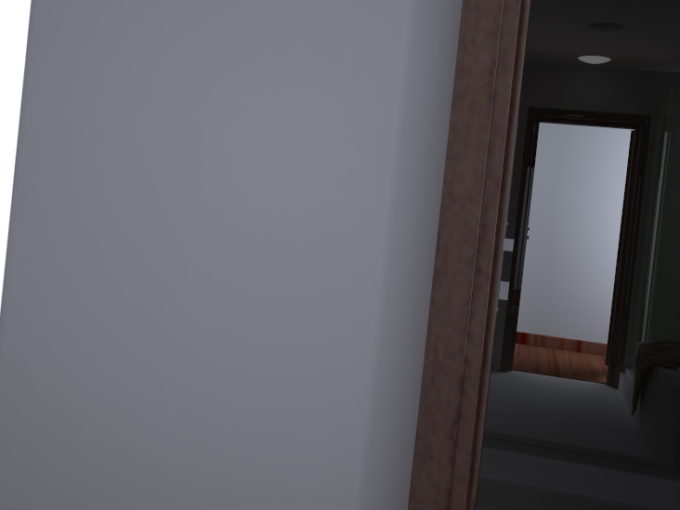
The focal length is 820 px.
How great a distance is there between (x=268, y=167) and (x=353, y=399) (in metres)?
0.38

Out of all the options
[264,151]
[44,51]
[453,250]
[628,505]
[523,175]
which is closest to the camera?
[453,250]

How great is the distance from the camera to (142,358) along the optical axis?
4.41 feet

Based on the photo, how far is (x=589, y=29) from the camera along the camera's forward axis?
3.66 metres

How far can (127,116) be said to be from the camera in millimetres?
1335

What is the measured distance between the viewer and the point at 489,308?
120 centimetres

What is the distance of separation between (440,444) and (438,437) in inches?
0.4

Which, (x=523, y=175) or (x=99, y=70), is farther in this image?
(x=523, y=175)

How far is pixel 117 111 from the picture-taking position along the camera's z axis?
1339 millimetres

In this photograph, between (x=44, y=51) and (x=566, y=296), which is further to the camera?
(x=566, y=296)

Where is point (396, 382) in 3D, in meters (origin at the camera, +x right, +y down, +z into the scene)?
(0.08, 0.19, 1.25)

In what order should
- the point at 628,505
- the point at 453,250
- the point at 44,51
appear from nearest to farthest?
1. the point at 453,250
2. the point at 44,51
3. the point at 628,505

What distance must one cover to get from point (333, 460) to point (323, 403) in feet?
0.28

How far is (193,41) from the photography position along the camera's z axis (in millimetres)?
1304

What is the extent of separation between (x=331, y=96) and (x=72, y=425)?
693 millimetres

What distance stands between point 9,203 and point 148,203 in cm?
352

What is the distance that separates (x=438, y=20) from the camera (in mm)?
1215

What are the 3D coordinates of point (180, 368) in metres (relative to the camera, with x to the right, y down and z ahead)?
(-0.26, 0.18, 1.33)

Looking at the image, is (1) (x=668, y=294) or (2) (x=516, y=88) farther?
(1) (x=668, y=294)

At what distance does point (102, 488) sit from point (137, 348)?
240 millimetres

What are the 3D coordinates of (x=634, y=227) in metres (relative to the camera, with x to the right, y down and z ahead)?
(1.30, -0.12, 3.65)

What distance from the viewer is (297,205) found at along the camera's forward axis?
1274 mm

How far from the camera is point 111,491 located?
136 cm
